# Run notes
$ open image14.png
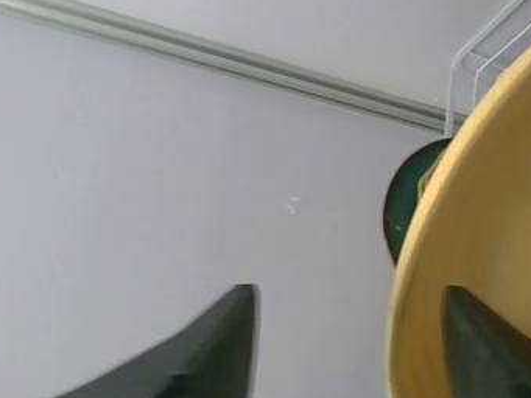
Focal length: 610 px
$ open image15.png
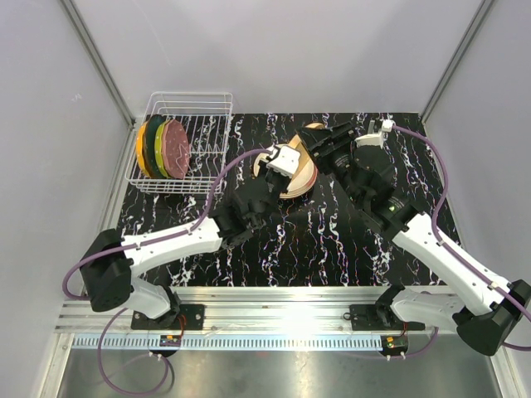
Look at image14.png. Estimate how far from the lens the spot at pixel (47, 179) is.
81.1 centimeters
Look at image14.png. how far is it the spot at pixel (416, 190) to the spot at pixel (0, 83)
54.8 centimeters
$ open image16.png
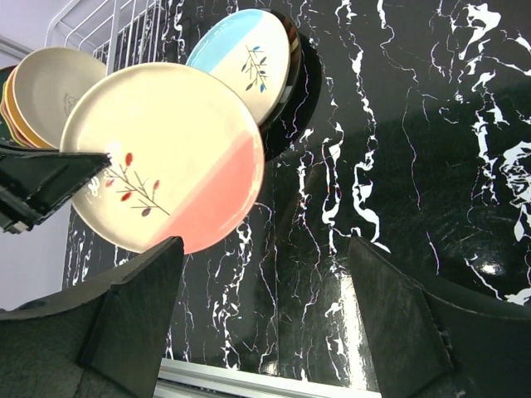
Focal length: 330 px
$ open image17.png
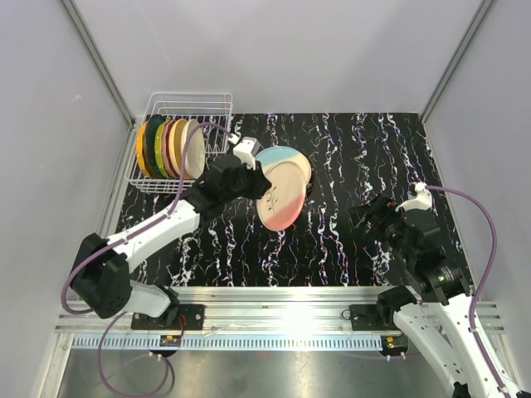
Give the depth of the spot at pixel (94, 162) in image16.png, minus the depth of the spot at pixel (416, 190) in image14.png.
-34.6 centimeters
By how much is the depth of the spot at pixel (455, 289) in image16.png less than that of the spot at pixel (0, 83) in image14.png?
75.1 centimeters
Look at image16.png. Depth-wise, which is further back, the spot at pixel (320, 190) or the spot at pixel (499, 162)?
The spot at pixel (320, 190)
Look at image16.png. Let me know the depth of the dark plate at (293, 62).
40.4 centimeters
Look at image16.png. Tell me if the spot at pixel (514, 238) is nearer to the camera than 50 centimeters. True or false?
True
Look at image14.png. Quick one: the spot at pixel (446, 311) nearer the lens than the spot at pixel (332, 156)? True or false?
True
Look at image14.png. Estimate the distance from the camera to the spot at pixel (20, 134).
82.2 centimeters
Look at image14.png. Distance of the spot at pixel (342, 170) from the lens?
89.8 centimeters
